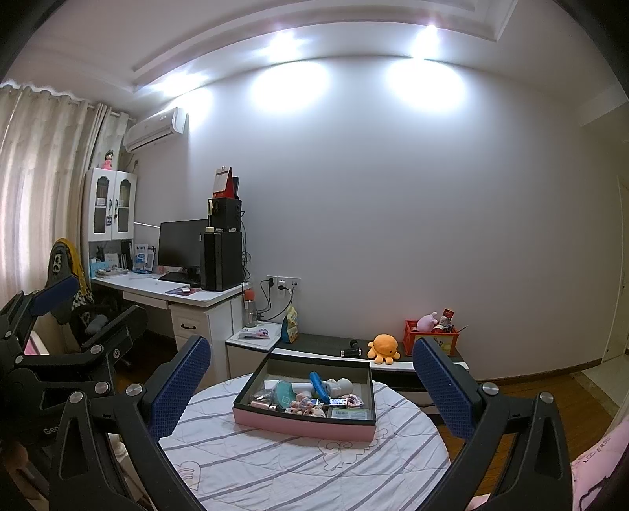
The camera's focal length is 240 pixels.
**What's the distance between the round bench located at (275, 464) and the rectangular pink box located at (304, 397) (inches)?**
6.1 inches

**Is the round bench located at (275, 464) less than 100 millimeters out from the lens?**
No

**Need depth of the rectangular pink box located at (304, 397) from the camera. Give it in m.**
0.439 meters

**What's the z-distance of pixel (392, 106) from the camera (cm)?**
134.3 centimeters

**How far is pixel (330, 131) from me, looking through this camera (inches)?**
57.8 inches

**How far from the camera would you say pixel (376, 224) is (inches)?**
58.2 inches

